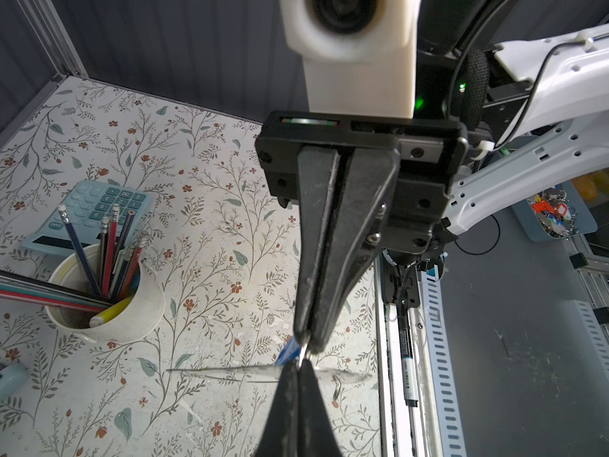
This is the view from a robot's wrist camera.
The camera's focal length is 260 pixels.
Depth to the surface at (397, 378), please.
41.9 centimeters

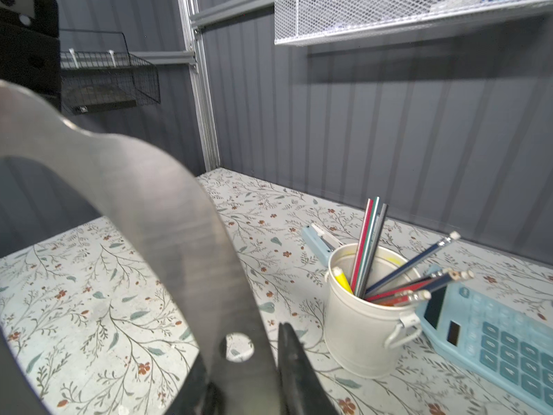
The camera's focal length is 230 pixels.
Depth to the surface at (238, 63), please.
70.7 centimeters

